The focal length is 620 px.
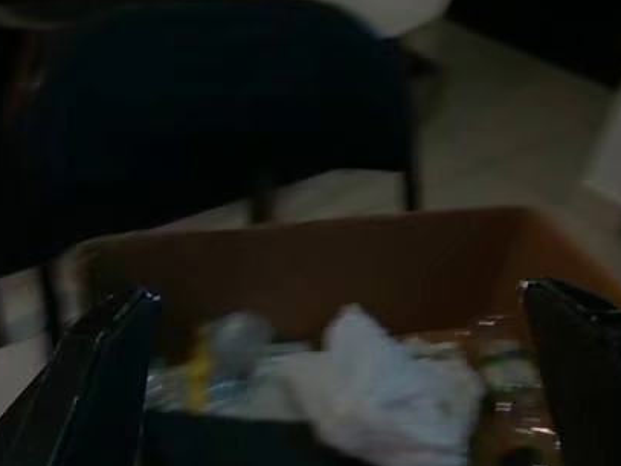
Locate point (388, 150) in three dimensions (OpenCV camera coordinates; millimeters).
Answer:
(90, -96, 739)

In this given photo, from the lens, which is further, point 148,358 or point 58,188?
point 58,188

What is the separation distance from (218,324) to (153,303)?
0.533m

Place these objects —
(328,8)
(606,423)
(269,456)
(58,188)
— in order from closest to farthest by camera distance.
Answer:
(606,423) → (269,456) → (58,188) → (328,8)

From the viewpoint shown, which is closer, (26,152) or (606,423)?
(606,423)

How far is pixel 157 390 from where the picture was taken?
22.95 inches

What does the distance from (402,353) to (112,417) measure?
542 mm

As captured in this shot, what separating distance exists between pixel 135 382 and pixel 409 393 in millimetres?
501

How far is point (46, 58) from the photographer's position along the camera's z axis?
0.576 m

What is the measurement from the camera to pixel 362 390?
0.540 m

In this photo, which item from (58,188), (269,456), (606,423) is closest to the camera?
(606,423)

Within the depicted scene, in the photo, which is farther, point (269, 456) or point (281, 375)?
point (281, 375)

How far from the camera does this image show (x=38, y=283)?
644mm

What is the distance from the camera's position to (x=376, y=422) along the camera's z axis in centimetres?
52.9

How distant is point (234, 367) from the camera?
0.610 m

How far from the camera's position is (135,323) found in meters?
0.096

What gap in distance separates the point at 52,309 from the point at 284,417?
0.981 feet

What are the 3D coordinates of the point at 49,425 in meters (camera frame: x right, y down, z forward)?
(-0.030, 0.022, 0.071)

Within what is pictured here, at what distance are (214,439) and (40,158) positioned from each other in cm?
30.2

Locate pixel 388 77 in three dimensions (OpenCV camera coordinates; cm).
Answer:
(8.9, -17.9, 72.5)

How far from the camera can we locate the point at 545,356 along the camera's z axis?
0.343ft

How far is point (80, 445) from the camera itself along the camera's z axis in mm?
74

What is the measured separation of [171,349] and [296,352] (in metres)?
0.126
